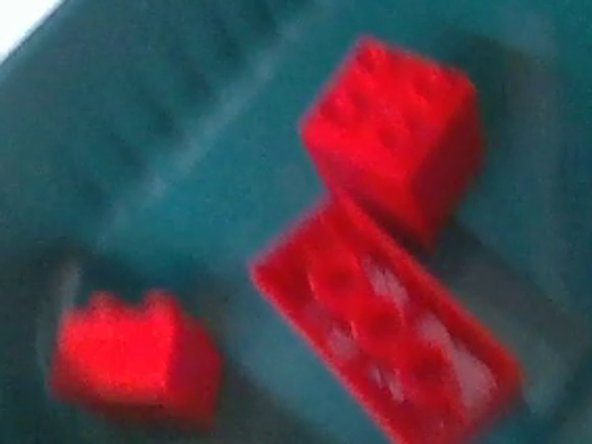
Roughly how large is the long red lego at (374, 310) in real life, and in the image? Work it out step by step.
Real size ≈ 6.6 cm
Opposite edges: (300, 225), (479, 430)
Apparent size = sqrt((479 - 300)^2 + (430 - 225)^2) = 272 px
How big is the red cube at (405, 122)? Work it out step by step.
Real size ≈ 4.0 cm
Opposite edges: (357, 200), (441, 65)
Apparent size = sqrt((441 - 357)^2 + (200 - 65)^2) = 159 px
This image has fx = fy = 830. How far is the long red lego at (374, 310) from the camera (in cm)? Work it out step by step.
Depth = focal length * real size / apparent size = 830 * 6.6 / 272 = 20.1 cm
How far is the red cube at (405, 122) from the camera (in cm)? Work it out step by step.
Depth = focal length * real size / apparent size = 830 * 4.0 / 159 = 20.9 cm
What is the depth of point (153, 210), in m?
0.252
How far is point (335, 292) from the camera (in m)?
0.200
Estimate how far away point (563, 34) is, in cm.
24.4
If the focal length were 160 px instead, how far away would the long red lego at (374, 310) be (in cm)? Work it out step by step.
Depth = focal length * real size / apparent size = 160 * 6.6 / 272 = 3.9 cm
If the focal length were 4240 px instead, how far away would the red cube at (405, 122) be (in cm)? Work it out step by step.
Depth = focal length * real size / apparent size = 4240 * 4.0 / 159 = 106.7 cm
